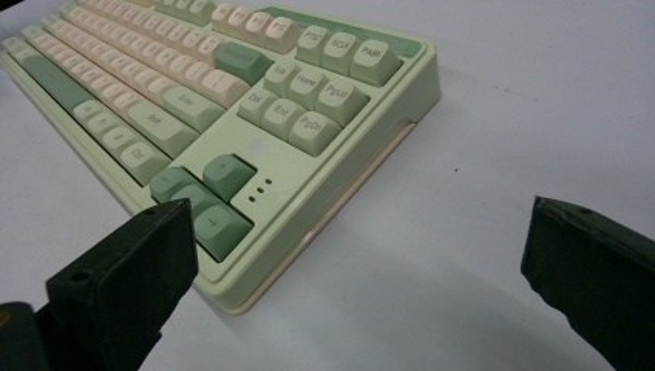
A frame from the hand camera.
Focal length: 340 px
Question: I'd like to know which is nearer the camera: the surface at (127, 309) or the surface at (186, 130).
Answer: the surface at (127, 309)

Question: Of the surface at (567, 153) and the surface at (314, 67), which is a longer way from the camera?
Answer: the surface at (314, 67)

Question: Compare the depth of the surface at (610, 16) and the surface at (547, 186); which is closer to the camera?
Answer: the surface at (547, 186)

